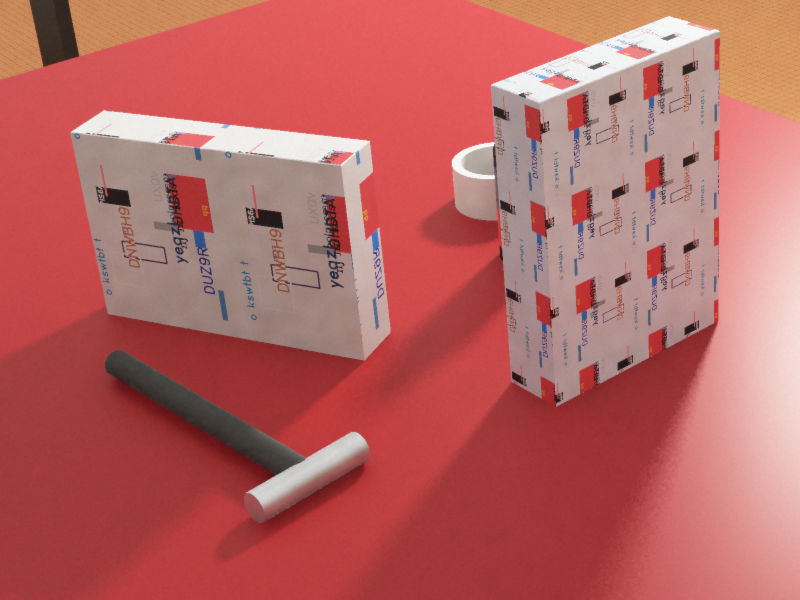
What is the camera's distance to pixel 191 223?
1.478 metres

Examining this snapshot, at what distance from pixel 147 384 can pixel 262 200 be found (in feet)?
0.631

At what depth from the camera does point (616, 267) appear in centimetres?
135.3

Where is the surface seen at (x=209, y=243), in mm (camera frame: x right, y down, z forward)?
(-176, -52, 1480)

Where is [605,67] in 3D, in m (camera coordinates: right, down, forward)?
(0.164, -0.186, 1.283)

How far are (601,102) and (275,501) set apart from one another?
40.6 centimetres

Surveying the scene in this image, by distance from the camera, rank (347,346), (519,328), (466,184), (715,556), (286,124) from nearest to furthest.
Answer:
(715,556) → (519,328) → (347,346) → (466,184) → (286,124)

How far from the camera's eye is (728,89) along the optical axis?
4249 mm

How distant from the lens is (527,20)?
4863 millimetres

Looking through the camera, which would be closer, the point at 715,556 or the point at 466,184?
the point at 715,556

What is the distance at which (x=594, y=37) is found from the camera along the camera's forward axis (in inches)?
184.35

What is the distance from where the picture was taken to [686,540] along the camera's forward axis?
3.919 feet

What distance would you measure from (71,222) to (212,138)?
0.393m

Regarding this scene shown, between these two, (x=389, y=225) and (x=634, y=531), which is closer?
(x=634, y=531)

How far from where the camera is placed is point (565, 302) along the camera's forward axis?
1.329m

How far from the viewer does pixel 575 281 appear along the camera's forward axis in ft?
4.356

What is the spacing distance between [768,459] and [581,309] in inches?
7.75

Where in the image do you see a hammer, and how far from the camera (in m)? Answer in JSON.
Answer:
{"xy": [246, 440], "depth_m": 1.326}
